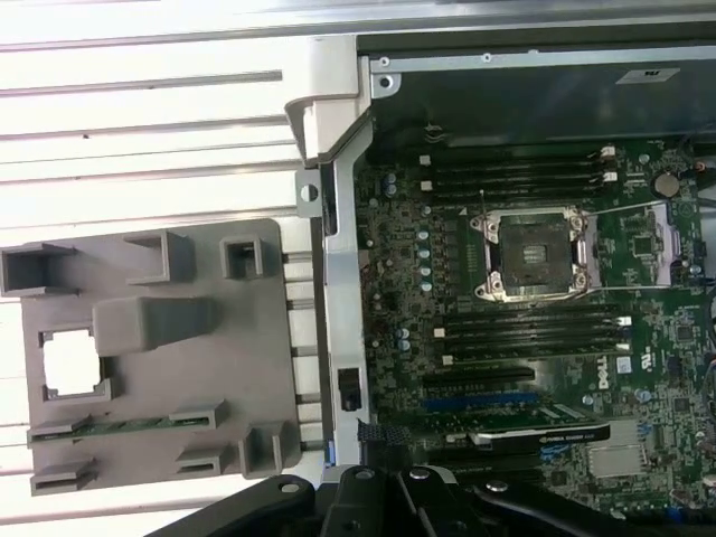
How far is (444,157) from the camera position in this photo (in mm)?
361

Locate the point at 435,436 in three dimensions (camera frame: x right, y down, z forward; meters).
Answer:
(0.053, 0.108, 0.296)

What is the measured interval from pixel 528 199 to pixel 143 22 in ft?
1.19

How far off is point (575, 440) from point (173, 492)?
31.3cm

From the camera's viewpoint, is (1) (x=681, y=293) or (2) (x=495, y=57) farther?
(1) (x=681, y=293)

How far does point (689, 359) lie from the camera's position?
1.186 feet

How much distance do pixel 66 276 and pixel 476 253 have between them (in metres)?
0.34

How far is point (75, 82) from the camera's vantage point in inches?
14.92

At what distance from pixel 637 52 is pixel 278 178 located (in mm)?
263

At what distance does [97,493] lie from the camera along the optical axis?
364 mm

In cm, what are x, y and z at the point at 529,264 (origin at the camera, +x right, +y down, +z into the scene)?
(14.1, -0.8, 35.9)

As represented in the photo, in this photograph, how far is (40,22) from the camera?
1.249ft

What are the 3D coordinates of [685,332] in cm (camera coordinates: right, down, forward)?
(27.2, 4.8, 36.2)

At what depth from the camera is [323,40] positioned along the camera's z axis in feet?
0.69

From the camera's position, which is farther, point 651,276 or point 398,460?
point 651,276

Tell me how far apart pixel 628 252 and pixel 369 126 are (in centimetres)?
26.5

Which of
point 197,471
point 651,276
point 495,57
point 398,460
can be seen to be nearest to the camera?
point 398,460

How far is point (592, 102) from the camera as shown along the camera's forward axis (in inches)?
11.25

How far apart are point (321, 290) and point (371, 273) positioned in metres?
0.04

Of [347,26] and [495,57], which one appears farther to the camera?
[347,26]

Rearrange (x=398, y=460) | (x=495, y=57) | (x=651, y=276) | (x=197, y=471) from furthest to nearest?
(x=651, y=276) → (x=197, y=471) → (x=495, y=57) → (x=398, y=460)

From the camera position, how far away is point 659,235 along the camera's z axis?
306 millimetres

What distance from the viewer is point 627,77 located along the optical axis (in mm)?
252
